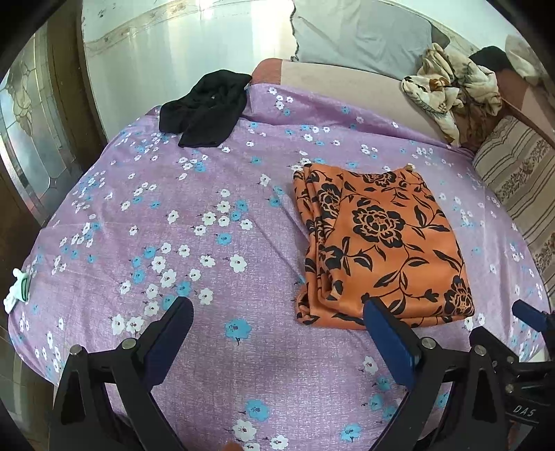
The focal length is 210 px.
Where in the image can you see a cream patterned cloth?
(451,87)

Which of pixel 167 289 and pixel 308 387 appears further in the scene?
pixel 167 289

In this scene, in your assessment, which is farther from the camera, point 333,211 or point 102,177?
point 102,177

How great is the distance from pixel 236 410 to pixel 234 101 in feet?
2.358

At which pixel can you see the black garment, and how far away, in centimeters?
(205, 108), 49.3 centimeters

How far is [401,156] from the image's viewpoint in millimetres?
490

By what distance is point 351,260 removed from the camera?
0.712 feet

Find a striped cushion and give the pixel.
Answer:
(517, 173)

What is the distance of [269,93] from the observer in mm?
534

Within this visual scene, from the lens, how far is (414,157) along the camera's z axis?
0.498 m

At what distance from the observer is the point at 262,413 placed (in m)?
0.154

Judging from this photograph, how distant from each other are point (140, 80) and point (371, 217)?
115.6 cm

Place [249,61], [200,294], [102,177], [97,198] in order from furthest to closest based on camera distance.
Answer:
[249,61]
[102,177]
[97,198]
[200,294]

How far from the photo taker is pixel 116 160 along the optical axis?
473mm

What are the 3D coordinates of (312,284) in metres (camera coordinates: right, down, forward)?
(0.037, 0.047, 0.213)

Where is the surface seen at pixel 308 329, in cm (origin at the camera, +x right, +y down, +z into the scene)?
(3.4, 9.6, 21.1)

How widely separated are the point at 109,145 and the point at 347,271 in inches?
33.91

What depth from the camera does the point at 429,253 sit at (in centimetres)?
22.9

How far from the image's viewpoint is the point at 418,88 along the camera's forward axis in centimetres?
46.4

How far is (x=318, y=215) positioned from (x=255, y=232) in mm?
93
